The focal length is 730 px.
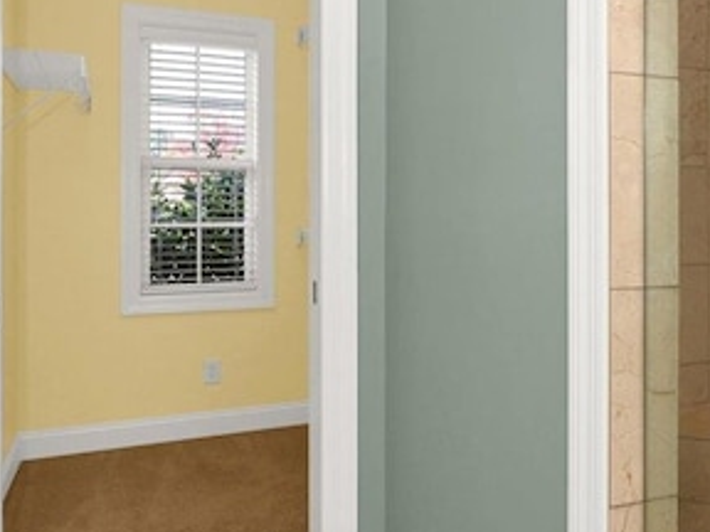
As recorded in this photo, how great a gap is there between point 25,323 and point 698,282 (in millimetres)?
3165

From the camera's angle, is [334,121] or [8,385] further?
[8,385]

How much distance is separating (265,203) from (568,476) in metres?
3.05

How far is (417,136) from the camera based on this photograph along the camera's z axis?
1740mm

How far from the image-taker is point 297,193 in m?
4.07

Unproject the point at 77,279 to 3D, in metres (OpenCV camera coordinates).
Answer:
(-1.33, 0.05, 3.70)

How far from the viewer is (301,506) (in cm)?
305

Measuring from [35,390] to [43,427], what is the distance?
0.18 metres

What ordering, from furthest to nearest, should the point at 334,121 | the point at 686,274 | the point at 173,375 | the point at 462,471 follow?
the point at 173,375
the point at 334,121
the point at 462,471
the point at 686,274

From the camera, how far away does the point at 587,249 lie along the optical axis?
3.70 ft

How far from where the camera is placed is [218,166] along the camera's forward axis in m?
3.96

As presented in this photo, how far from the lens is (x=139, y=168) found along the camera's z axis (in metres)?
3.81

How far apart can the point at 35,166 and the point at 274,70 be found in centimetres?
128

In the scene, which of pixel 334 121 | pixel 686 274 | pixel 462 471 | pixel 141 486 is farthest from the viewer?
pixel 141 486

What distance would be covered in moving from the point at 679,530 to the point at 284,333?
308 cm

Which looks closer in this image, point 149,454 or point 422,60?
point 422,60

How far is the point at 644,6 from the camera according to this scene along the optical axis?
110 cm

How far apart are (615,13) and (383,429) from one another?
4.08 ft

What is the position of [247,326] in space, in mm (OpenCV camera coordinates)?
(-564, 316, 4052)

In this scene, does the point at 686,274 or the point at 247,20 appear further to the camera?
the point at 247,20

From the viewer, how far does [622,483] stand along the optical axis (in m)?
1.14

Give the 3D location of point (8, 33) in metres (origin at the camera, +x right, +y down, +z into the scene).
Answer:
(-1.52, -1.04, 3.33)

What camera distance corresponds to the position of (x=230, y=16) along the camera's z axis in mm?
3887
